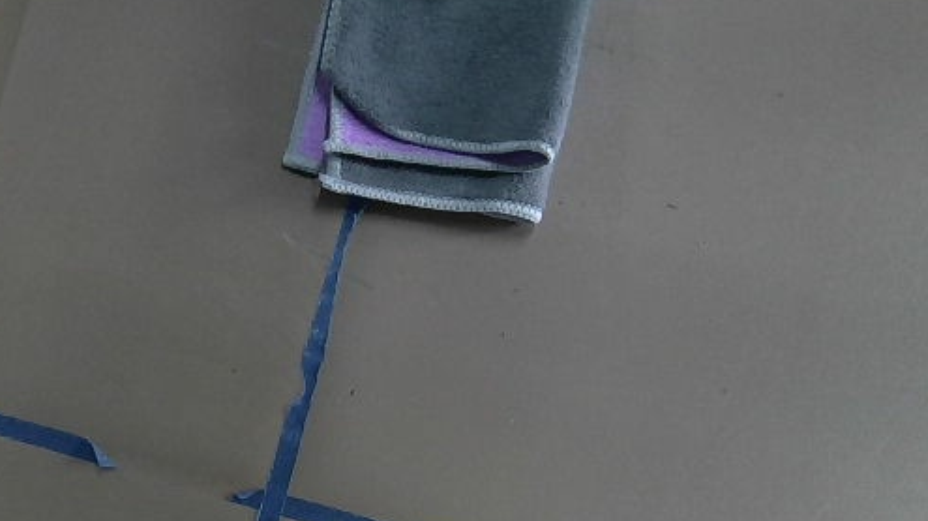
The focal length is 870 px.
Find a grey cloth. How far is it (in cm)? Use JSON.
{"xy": [449, 47], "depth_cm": 39.3}
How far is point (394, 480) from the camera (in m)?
0.391
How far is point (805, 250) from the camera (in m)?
0.395
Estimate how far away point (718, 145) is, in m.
0.400
